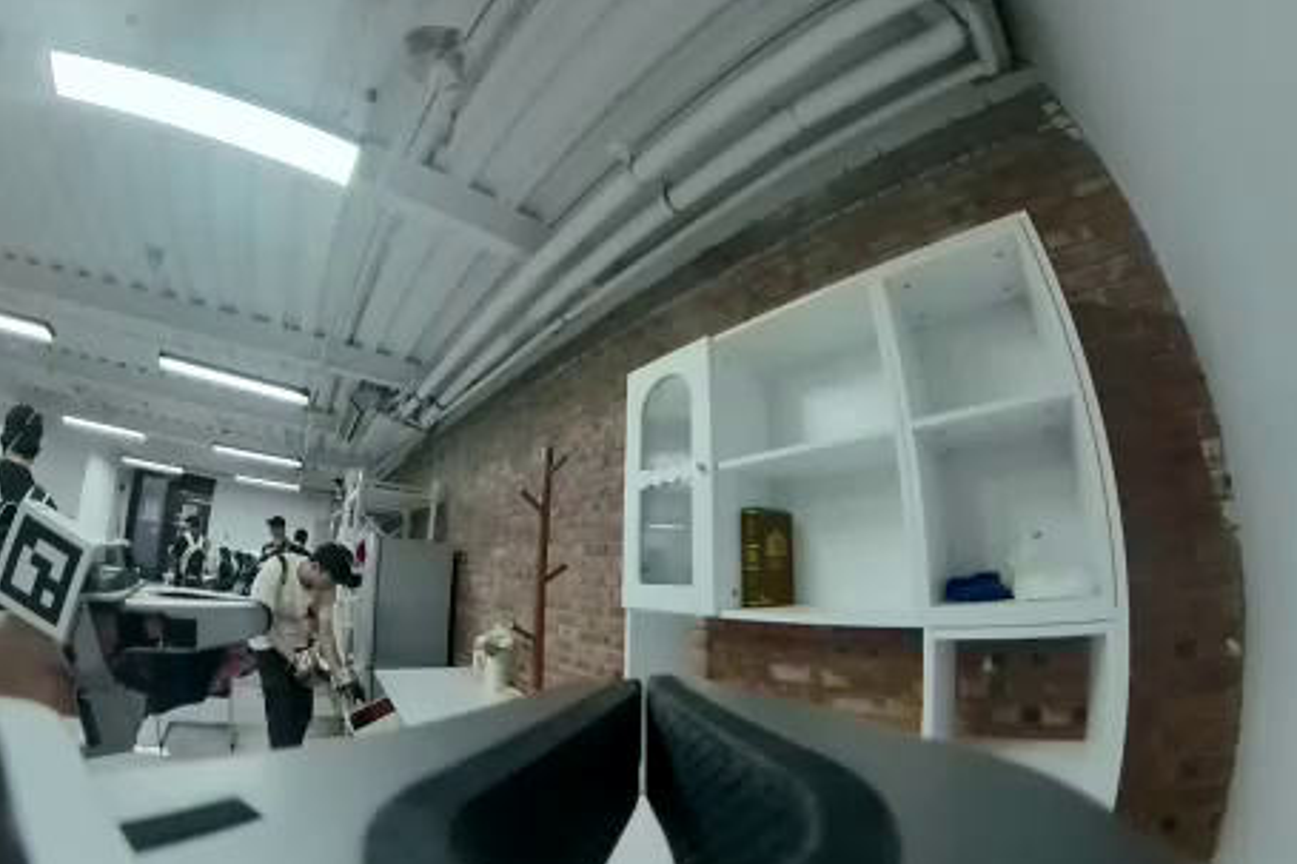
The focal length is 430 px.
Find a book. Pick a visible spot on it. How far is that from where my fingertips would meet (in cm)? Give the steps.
Where the fingertips would meet: pixel (611, 672), depth ≈ 10.7 cm
Book: pixel (768, 560), depth ≈ 94.7 cm
Forward = object depth - fingertip depth = 94.7 - 10.7 = 84.0 cm
Right of the fingertips ≈ 30.3 cm
Down from the fingertips ≈ 15.3 cm
Total distance = √(forward² + right² + down²) = √(84.0² + 30.3² + 15.3²) = 90.6 cm
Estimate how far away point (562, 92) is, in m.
1.230
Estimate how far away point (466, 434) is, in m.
3.154
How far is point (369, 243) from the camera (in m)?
1.907
